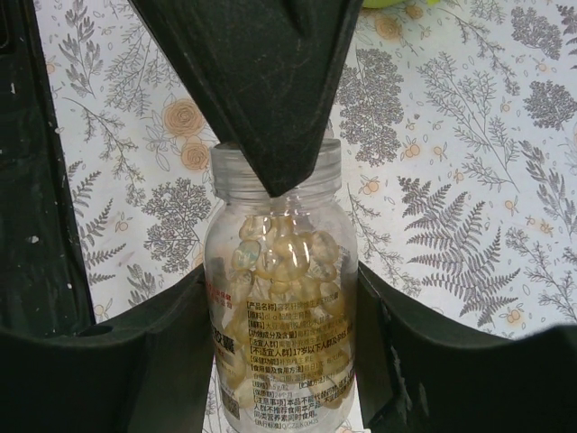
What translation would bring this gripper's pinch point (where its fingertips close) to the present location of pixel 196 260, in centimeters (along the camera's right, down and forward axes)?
(-8.0, 1.6, 16.2)

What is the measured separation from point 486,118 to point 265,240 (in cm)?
36.3

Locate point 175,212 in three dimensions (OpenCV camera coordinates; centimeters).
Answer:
(-10.2, -0.7, 31.8)

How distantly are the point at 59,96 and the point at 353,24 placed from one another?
13.81 inches

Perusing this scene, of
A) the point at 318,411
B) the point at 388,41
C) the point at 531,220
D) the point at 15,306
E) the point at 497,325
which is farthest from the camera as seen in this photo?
the point at 388,41

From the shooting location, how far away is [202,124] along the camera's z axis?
0.338 m

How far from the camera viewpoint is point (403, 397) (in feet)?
0.243

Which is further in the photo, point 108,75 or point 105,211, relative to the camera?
point 108,75

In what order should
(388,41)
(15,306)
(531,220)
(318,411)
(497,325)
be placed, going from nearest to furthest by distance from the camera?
(318,411)
(15,306)
(497,325)
(531,220)
(388,41)

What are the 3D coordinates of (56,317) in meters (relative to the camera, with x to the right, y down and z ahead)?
(-0.195, 0.082, 0.294)

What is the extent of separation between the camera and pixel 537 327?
32.6cm

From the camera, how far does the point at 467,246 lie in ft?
1.103

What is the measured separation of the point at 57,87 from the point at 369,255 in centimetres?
33.4

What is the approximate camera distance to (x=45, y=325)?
29.1cm

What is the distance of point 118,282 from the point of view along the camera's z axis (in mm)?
301

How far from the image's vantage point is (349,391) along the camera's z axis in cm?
11.5

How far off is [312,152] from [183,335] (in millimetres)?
57

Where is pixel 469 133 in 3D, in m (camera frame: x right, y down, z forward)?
(0.186, -0.089, 0.362)

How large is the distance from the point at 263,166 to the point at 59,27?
1.275ft

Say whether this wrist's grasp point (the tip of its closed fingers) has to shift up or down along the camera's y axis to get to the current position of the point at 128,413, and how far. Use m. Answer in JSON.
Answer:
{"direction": "down", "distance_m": 0.017}

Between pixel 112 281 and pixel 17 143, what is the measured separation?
15.8 cm

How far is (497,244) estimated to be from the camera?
340mm

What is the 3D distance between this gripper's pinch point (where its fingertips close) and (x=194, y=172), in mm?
208

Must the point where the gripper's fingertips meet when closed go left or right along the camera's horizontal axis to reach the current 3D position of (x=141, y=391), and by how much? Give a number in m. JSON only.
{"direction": "left", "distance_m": 0.026}

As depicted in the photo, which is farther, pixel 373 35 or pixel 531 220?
pixel 373 35

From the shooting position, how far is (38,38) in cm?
34.3

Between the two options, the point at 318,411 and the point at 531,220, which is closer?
the point at 318,411
